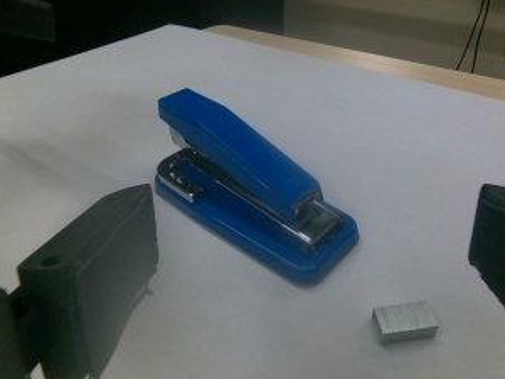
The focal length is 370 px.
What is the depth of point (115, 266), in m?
0.07
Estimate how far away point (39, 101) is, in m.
0.37
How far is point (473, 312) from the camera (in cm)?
16.1
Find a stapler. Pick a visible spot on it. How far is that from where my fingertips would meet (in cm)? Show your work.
Where the fingertips would meet: pixel (307, 197), depth ≈ 11.2 cm
Stapler: pixel (228, 179), depth ≈ 20.9 cm
Forward = object depth - fingertip depth = 20.9 - 11.2 = 9.7 cm
Right of the fingertips ≈ -3.8 cm
Down from the fingertips ≈ -0.5 cm
Straight-line distance = √(forward² + right² + down²) = √(9.7² + (-3.8)² + (-0.5)²) = 10.4 cm
